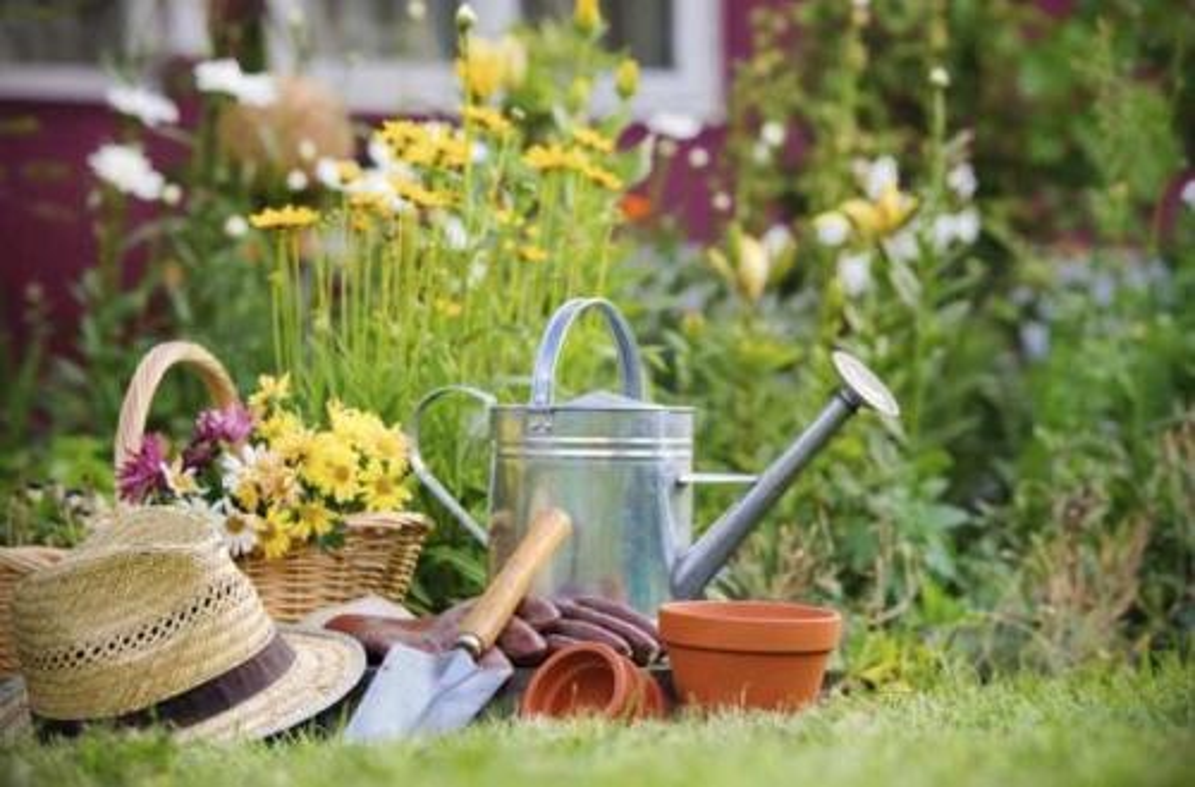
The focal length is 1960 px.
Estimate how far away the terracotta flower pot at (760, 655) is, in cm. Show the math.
Endpoints: (659, 632), (841, 632)
True span ~ 27.8 cm
Apparent span = 841 - 659 = 182 px
Depth = focal length * true span / apparent span = 1960 * 27.8 / 182 = 299.4 cm
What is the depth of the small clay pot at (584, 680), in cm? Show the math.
Endpoints: (520, 700), (666, 700)
True span ~ 22.8 cm
Apparent span = 666 - 520 = 146 px
Depth = focal length * true span / apparent span = 1960 * 22.8 / 146 = 306.1 cm
